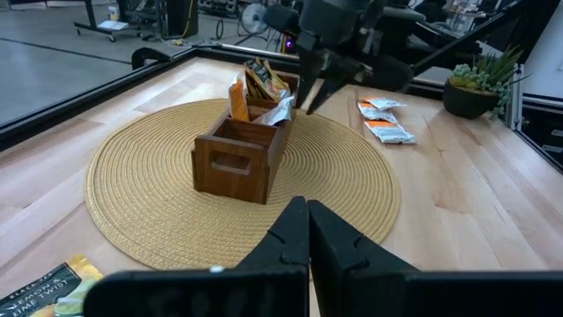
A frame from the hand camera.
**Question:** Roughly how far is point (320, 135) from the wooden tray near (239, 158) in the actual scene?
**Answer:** The distance is about 7.4 in.

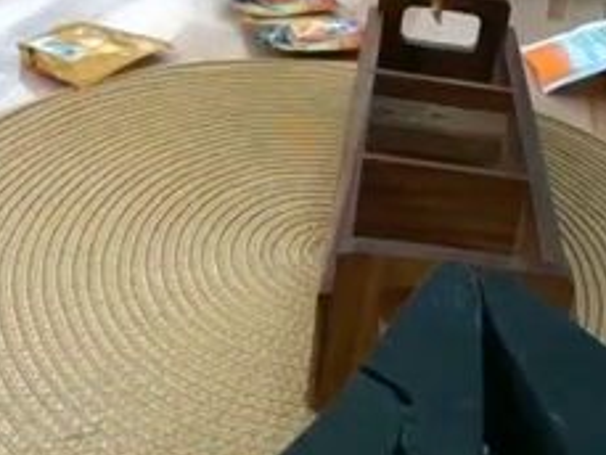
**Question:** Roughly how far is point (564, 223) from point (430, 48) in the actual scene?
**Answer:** The distance is about 4.9 in.

